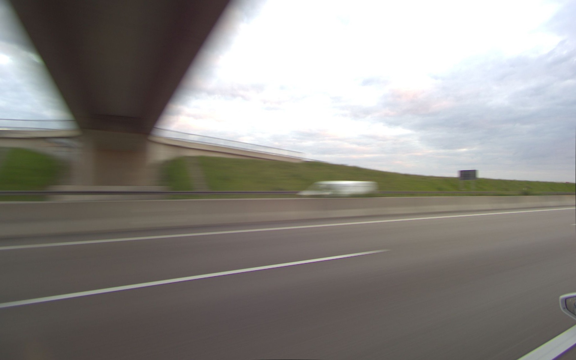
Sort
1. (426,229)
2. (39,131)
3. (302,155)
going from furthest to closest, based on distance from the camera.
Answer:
(302,155), (39,131), (426,229)

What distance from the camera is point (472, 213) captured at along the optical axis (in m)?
15.4

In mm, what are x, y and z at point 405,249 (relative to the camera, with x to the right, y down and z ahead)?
(2652, 1492, 6798)

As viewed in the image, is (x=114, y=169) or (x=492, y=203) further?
(x=114, y=169)

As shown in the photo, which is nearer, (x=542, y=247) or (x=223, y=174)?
(x=542, y=247)

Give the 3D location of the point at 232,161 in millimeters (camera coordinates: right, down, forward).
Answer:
(-7515, -2568, 38170)

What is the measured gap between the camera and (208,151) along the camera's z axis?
126 feet

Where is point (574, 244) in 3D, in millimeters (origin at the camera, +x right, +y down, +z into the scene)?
(7464, 1568, 7743)

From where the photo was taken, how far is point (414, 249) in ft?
22.3

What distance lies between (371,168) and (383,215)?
4008 cm

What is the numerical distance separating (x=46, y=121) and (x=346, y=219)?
109 feet

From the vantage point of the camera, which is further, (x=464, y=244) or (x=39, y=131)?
(x=39, y=131)

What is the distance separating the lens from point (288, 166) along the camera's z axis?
41676 millimetres

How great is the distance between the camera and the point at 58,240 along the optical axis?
277 inches

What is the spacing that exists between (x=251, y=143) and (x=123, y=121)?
817 inches

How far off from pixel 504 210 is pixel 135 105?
77.3 ft

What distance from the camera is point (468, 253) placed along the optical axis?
640 cm

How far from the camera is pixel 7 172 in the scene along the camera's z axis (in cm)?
2479

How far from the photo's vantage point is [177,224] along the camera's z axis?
894 cm

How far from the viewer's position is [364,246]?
7.00 meters

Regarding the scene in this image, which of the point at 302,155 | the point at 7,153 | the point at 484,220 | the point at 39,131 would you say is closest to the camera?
the point at 484,220

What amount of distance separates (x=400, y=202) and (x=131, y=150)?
2445cm

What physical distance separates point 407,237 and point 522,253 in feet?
8.29
